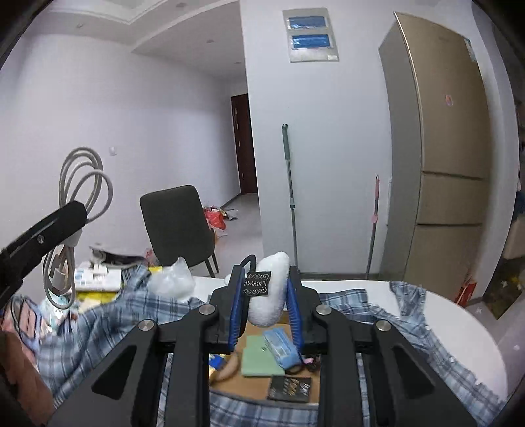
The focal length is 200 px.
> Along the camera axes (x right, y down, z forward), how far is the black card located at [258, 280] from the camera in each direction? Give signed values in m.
(-0.002, 0.034, 0.107)
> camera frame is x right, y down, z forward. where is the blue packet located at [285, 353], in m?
(0.038, 0.213, 0.269)
